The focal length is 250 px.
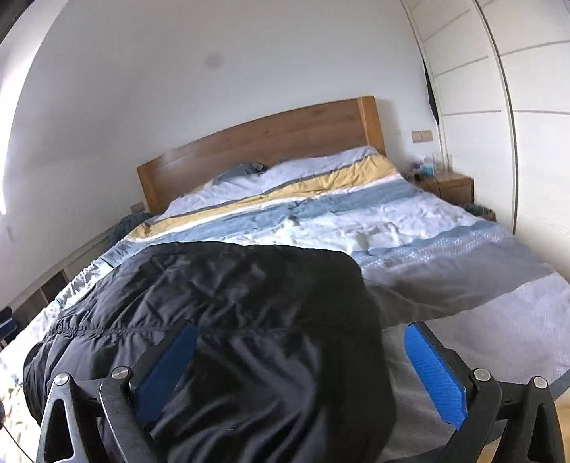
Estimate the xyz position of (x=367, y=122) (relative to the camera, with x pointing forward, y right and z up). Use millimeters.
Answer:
(1390, 506, 700)

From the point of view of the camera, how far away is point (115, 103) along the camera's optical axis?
1536 mm

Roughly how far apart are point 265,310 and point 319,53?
1.697m

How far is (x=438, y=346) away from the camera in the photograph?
0.246 feet

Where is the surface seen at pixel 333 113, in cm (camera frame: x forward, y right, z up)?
(141.3, 29.1, 75.4)

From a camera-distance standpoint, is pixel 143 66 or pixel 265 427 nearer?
pixel 265 427

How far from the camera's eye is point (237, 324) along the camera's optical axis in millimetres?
181

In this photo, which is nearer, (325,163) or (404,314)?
(404,314)

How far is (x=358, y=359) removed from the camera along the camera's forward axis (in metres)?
0.147

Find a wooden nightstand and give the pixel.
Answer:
[451, 184]

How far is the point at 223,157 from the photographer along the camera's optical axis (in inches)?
62.38

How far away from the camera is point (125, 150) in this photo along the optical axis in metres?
1.655

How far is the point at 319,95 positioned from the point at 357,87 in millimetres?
257

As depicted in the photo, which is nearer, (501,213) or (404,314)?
(404,314)

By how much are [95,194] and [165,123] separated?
3.188 ft

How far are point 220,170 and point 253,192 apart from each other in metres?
0.486

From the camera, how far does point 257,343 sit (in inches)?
6.48

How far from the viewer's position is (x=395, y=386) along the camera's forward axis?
166 millimetres
